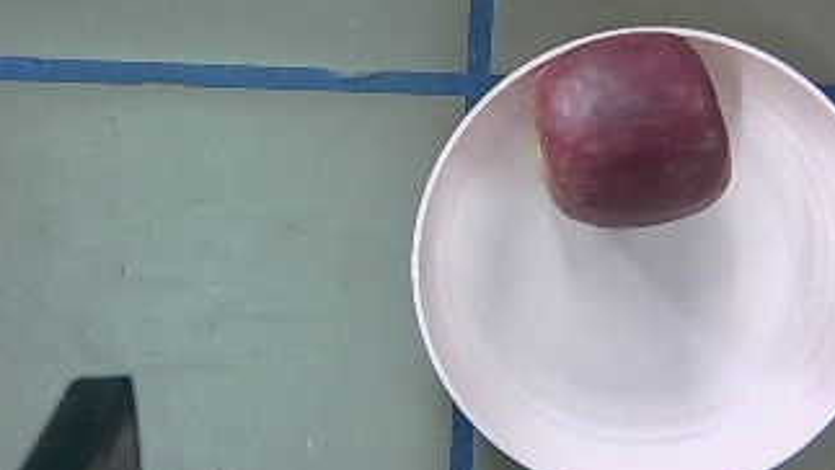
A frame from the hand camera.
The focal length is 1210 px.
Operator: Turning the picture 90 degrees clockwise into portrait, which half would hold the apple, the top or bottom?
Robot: bottom
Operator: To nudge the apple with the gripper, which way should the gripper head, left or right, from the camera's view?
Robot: right
